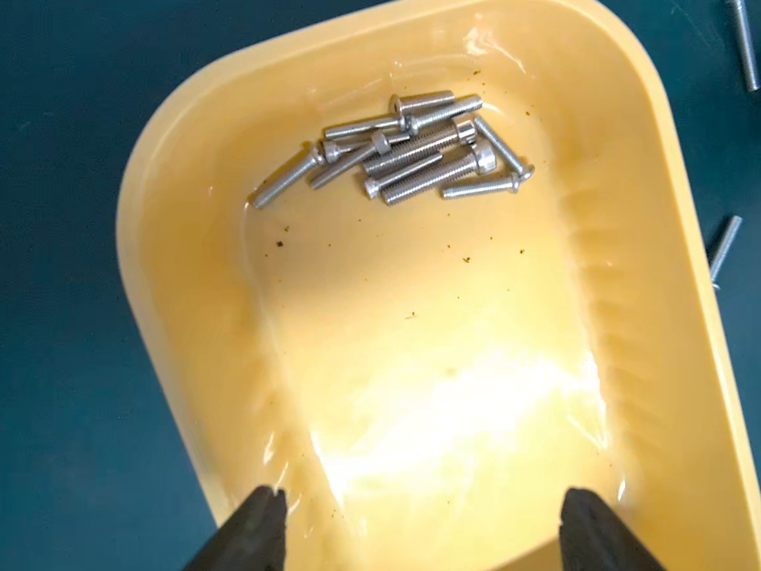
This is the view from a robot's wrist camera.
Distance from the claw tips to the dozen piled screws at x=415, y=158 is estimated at 12.7 cm.
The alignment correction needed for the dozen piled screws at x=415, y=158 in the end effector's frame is 0.4 cm to the left and 4.3 cm up.
